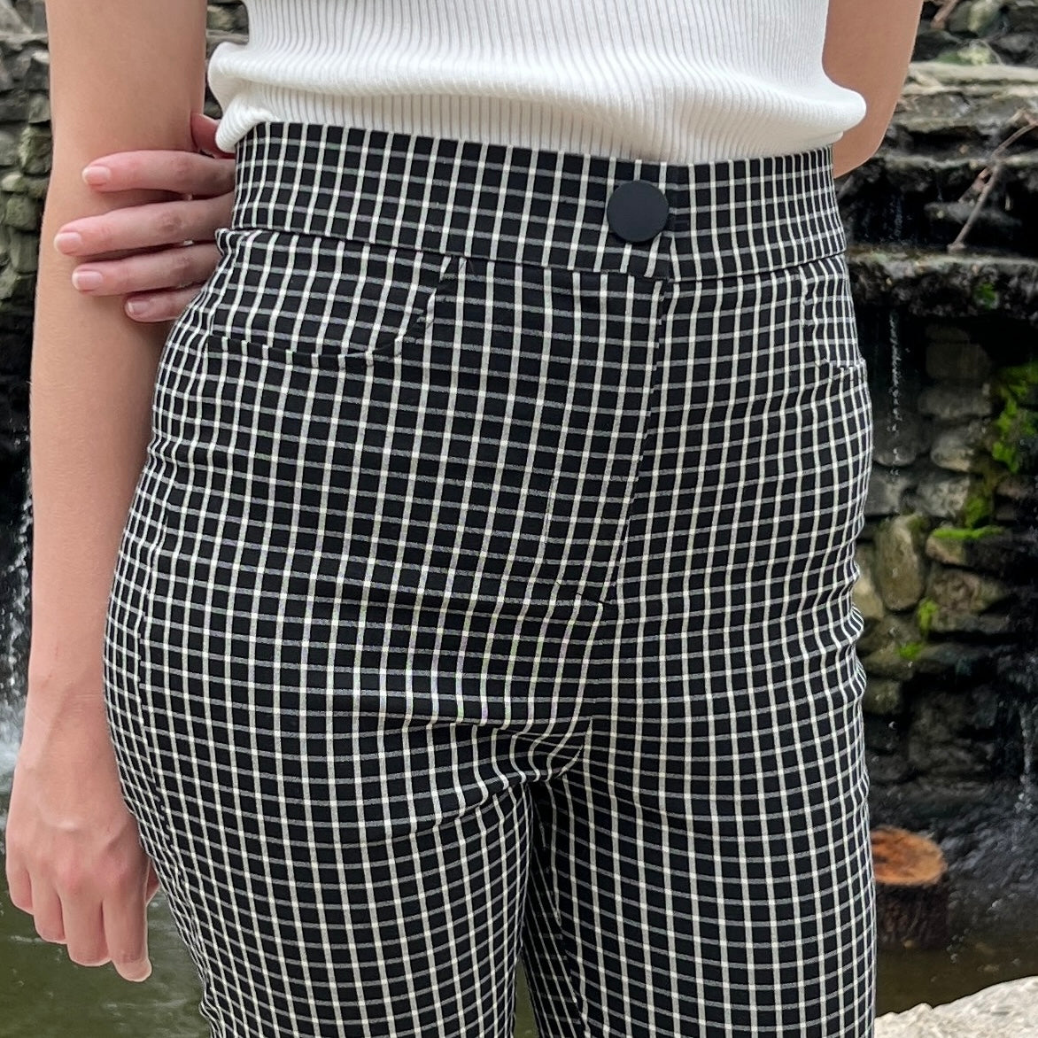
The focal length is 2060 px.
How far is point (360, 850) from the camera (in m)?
1.007
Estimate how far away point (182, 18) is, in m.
1.072
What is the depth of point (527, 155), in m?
0.993
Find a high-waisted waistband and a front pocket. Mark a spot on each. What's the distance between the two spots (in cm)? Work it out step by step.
High-waisted waistband: pixel (533, 200), depth: about 99.0 cm
Front pocket: pixel (321, 296), depth: about 99.7 cm
Gap across the image: about 11.2 cm
Depth gap = 99.7 - 99.0 = 0.7 cm
Straight-line distance = sqrt(gap across the image^2 + depth gap^2) = sqrt(11.2^2 + 0.7^2) = 11.2 cm
